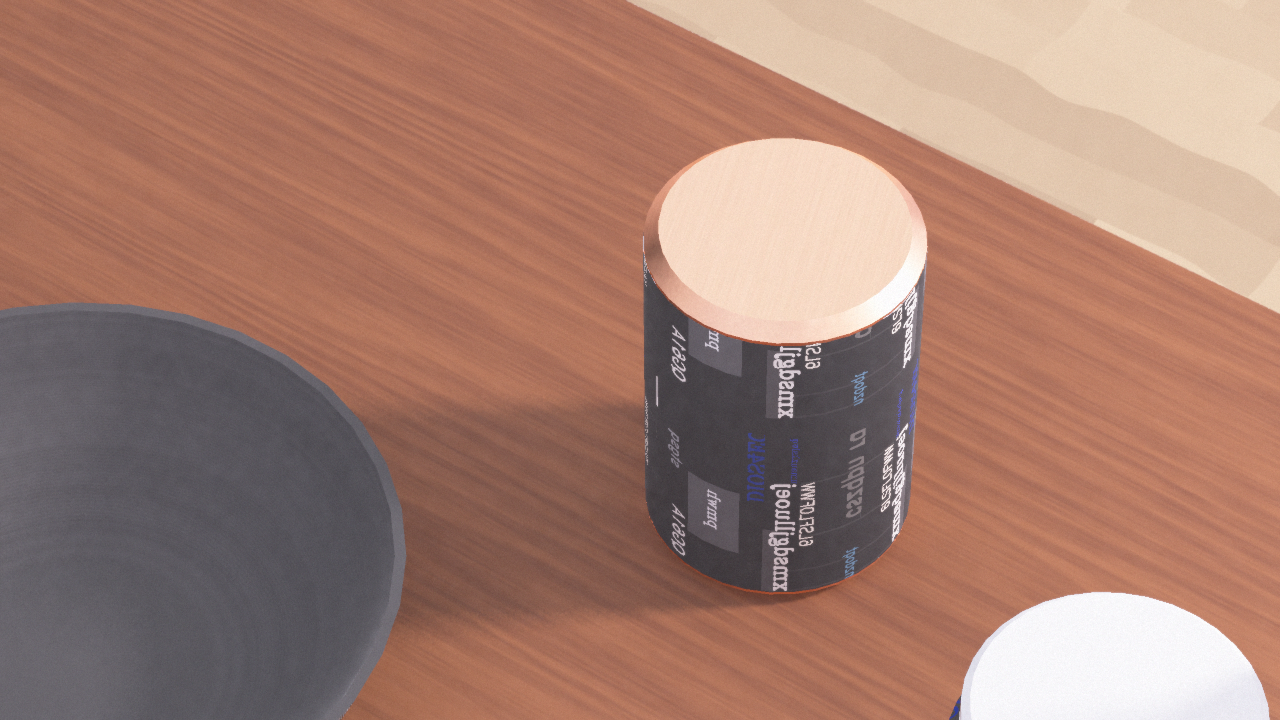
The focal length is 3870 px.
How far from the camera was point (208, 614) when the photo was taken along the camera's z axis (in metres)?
1.05

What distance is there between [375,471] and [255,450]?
50 mm

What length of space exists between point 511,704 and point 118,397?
14.3cm

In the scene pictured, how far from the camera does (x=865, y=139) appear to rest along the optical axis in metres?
1.18

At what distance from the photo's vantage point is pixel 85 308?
1.07 metres

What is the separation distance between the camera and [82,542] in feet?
3.52

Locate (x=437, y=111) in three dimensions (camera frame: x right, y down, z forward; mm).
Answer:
(-62, -76, 1192)

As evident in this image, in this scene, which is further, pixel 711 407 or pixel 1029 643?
pixel 711 407

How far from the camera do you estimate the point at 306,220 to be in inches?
45.70

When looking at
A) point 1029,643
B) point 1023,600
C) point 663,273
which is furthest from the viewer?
point 1023,600

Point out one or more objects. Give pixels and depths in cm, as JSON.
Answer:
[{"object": "can", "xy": [781, 363], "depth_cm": 98.8}]

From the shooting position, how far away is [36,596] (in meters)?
1.06

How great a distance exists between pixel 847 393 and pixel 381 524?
129mm

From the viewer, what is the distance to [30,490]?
3.531 feet

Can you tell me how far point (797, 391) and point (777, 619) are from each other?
0.09 m

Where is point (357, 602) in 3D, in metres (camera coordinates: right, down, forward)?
(-0.075, 0.064, 1.026)

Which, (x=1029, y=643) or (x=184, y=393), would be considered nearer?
(x=1029, y=643)

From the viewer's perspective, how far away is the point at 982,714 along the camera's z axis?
0.88 metres
